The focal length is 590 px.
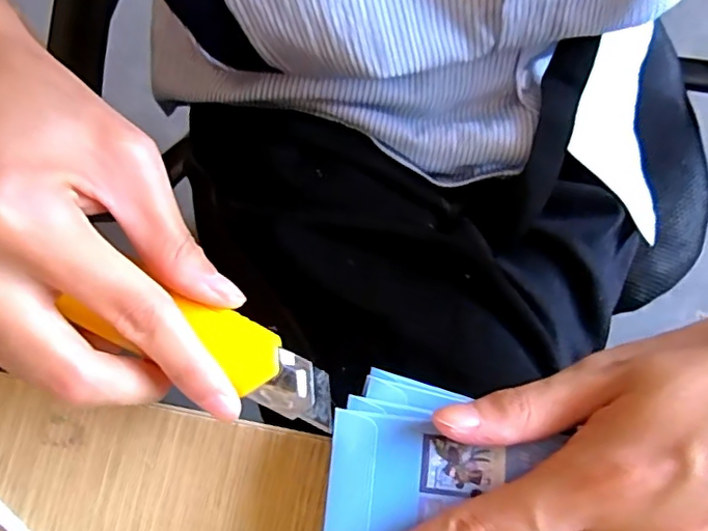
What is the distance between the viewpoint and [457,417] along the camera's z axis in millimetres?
189

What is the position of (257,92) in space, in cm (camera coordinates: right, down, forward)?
(-5.9, -10.3, 36.4)

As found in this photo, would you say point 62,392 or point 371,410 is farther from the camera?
point 371,410

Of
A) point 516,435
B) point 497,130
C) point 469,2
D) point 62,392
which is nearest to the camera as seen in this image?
point 62,392

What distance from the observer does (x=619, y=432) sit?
0.586ft

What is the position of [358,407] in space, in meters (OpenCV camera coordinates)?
(0.001, 0.050, 0.202)

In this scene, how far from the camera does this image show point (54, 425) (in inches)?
8.33

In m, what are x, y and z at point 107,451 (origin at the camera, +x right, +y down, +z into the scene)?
(-0.094, 0.071, 0.210)

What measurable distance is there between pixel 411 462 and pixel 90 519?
0.394 ft

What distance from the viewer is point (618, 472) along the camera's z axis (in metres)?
0.17

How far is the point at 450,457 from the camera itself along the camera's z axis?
0.20m

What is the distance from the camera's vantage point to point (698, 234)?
1.838 feet

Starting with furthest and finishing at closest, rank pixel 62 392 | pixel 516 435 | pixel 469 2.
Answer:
pixel 469 2, pixel 516 435, pixel 62 392

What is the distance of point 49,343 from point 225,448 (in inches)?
3.10

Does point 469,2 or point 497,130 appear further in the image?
point 497,130

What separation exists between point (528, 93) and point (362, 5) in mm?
142

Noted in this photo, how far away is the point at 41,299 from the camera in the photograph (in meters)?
0.17

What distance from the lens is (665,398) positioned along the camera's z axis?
17.8 centimetres

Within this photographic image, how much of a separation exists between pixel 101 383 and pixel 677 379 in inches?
6.80

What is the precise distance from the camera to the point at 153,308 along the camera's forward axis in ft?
0.58

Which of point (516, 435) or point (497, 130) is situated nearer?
point (516, 435)

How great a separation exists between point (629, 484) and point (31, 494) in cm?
20.4

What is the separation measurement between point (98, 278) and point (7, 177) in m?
0.04
